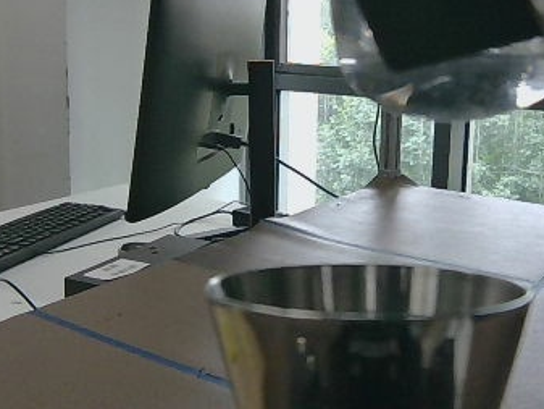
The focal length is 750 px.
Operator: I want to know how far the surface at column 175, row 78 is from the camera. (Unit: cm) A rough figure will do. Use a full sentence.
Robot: The image puts the surface at column 175, row 78 at a depth of 98 centimeters.
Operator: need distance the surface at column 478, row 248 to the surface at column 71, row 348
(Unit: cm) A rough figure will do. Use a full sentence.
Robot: The surface at column 478, row 248 and the surface at column 71, row 348 sit about 56 centimeters from each other.
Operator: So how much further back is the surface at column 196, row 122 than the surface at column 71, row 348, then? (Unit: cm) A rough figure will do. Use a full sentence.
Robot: The offset in depth of the surface at column 196, row 122 relative to the surface at column 71, row 348 is 39 centimeters.
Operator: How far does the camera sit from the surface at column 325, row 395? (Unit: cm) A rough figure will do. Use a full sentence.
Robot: The camera sees the surface at column 325, row 395 at a depth of 21 centimeters.
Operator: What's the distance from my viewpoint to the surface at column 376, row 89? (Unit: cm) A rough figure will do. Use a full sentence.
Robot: The camera sees the surface at column 376, row 89 at a depth of 13 centimeters.
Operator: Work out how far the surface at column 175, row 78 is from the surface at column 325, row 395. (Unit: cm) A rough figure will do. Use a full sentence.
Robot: The surface at column 175, row 78 and the surface at column 325, row 395 sit about 81 centimeters from each other.
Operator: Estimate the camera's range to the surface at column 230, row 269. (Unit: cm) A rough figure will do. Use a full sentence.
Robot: The scene depth at the surface at column 230, row 269 is 91 centimeters.
